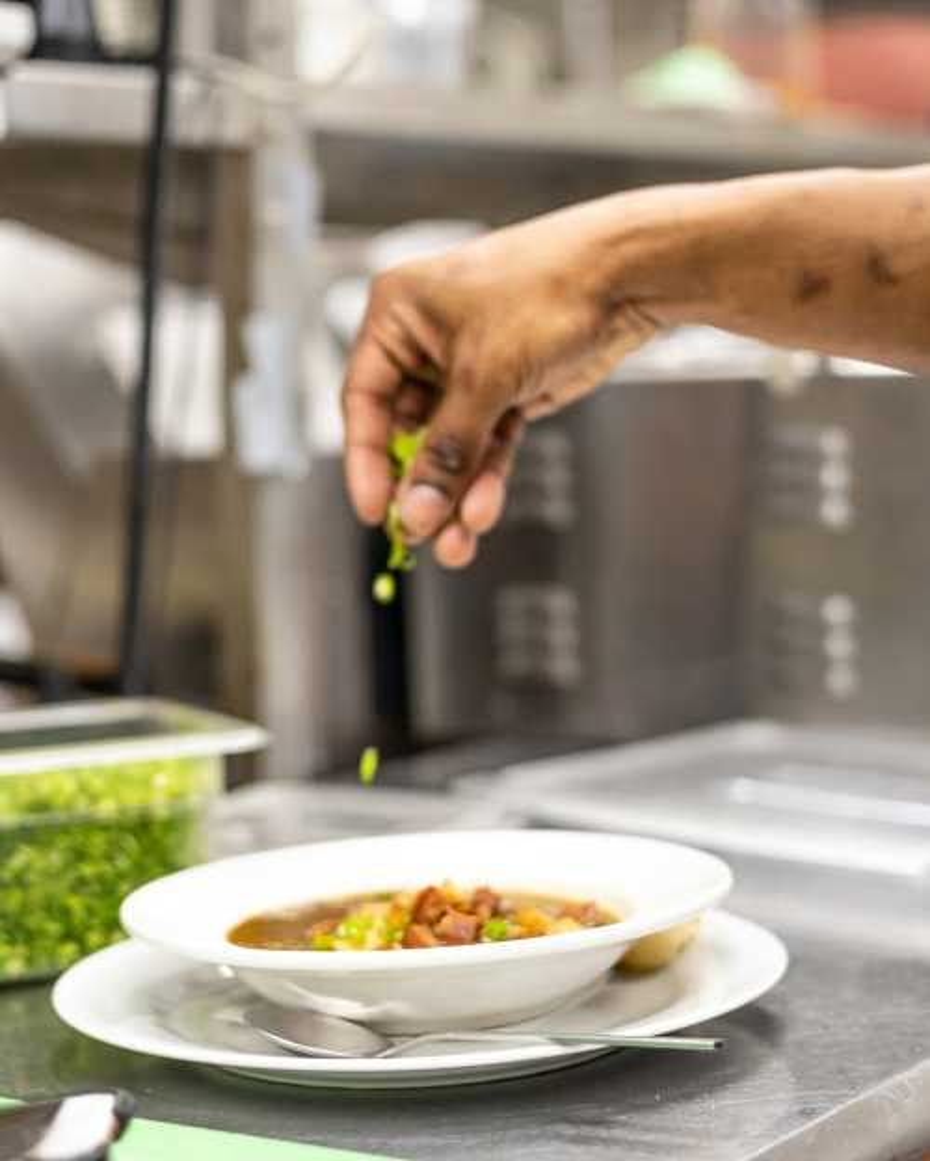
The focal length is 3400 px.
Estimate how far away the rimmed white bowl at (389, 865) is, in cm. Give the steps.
Edge pixels: (123, 930), (732, 888)
Real span ≈ 23.0 cm
Span in the image = sqrt((732 - 123)^2 + (930 - 888)^2) = 610 px
Depth = focal length * real span / span in the image = 3400 * 23.0 / 610 = 128.2 cm
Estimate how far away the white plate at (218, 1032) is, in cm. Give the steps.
Edge pixels: (50, 1005), (787, 972)
Real span ≈ 27.4 cm
Span in the image = sqrt((787 - 50)^2 + (1005 - 972)^2) = 738 px
Depth = focal length * real span / span in the image = 3400 * 27.4 / 738 = 126.2 cm
